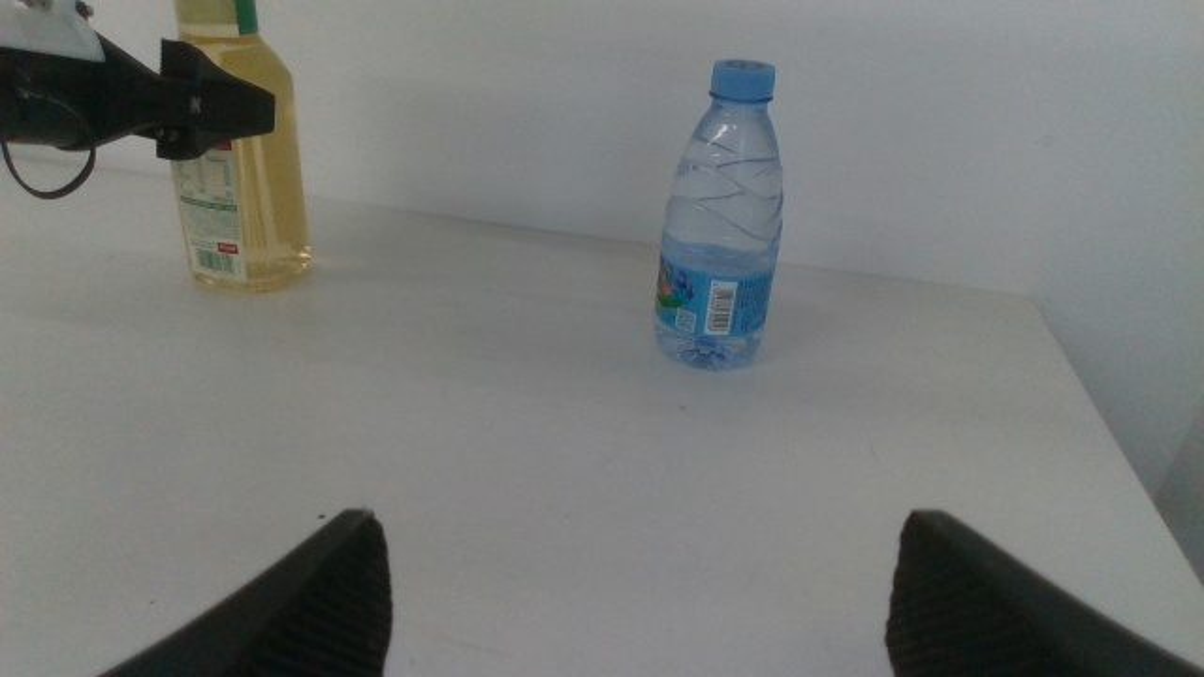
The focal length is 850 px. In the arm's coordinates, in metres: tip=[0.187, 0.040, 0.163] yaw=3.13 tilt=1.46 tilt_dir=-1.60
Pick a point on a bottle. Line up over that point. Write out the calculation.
Bottle: at (721, 236)
Where the gripper would land: below the picture
Gap right in the picture ≈ 0.063 m
Gap up in the picture ≈ 0.340 m
Picture right, in the arm's axes = (cos(yaw), sin(yaw)) = (cos(3.13), sin(3.13)) = (-1.000, 0.012)
Picture up, in the arm's axes = (-sin(yaw), cos(yaw)) = (-0.012, -1.000)
Move = gap right × picture right + gap up × picture up = 0.063 × (-1.000, 0.012) + 0.340 × (-0.012, -1.000) = (-0.067, -0.339) m
Target = tip + move = (0.187, 0.040) + (-0.067, -0.339) = (0.120, -0.299) m
Length of the move = √((-0.067)² + (-0.339)²) = 0.346 m
Lined up before the move (within 0.02 m)? 0.346 ≥ 0.02, so no
